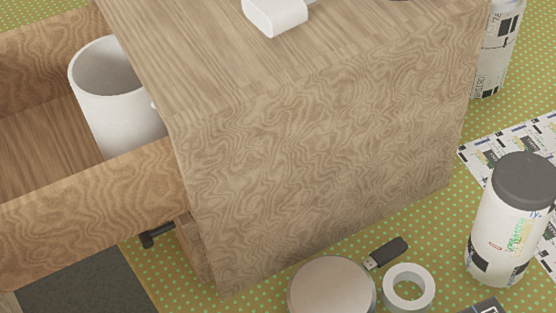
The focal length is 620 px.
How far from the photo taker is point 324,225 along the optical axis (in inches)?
24.50

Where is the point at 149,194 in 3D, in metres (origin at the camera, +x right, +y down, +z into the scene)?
(-0.100, 0.030, 0.498)

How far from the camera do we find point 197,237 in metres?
0.566

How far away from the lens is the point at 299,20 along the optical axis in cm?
48.4

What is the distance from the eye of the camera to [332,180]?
572 millimetres

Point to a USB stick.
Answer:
(385,253)

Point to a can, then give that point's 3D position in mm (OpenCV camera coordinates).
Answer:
(331, 301), at (50, 135, 581)

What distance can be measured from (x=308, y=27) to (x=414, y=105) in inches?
5.08

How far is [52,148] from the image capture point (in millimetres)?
588

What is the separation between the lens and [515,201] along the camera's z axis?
0.506 metres

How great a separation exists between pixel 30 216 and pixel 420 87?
326 millimetres

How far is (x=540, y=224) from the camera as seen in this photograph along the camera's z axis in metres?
0.525

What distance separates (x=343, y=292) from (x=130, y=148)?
235 mm

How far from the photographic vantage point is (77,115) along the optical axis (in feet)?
2.010

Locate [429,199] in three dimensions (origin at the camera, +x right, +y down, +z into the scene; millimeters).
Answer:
(169, 48, 687)
